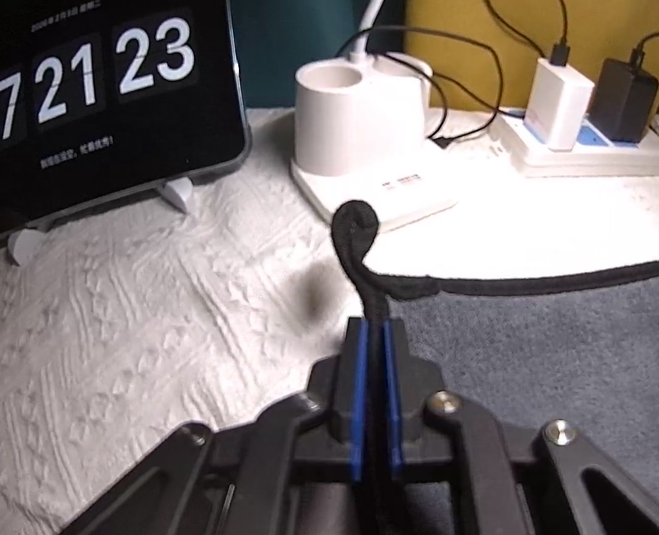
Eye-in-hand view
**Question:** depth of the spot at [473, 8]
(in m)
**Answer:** Roughly 0.223m from the viewpoint.

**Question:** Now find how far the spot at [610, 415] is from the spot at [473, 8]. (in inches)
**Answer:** The distance is about 11.4in.

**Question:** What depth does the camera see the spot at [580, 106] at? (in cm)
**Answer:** About 20.0cm from the camera.

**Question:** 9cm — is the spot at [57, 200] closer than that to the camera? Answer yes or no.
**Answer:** No.

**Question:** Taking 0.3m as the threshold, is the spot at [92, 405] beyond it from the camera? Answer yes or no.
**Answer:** No.

